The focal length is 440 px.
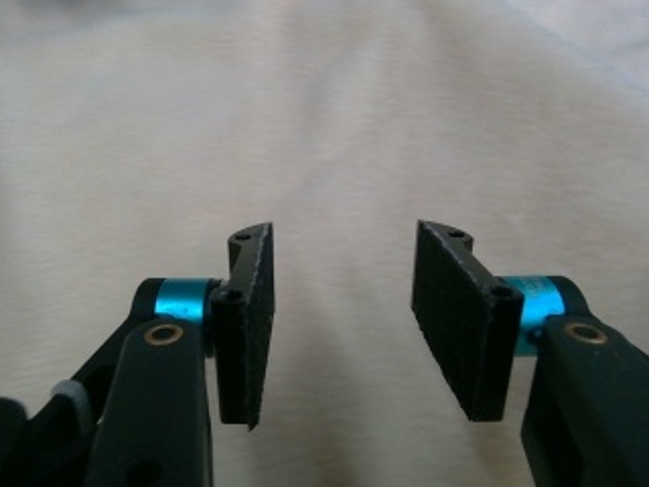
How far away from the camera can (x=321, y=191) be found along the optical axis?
16.0cm

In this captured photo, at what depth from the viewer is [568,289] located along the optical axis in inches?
3.17

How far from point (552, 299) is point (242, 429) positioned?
0.080 metres

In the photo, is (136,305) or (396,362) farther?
(396,362)

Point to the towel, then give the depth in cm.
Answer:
(276, 130), 17.7 cm

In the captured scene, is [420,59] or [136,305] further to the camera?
[420,59]

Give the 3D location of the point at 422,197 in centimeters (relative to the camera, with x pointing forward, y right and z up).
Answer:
(15.9, 3.5, 1.6)

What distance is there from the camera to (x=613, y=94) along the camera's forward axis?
7.58 inches

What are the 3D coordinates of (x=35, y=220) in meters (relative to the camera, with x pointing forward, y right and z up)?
(0.151, -0.103, 0.008)

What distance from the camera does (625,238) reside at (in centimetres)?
14.9

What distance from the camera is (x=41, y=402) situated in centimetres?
10.4

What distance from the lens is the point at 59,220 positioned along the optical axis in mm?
151

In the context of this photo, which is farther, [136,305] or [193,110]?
[193,110]

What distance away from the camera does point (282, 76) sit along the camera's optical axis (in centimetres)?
19.8

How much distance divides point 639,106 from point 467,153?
3.16 inches

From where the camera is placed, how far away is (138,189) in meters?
0.159

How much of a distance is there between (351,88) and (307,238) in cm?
8.2

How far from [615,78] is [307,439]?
199 millimetres
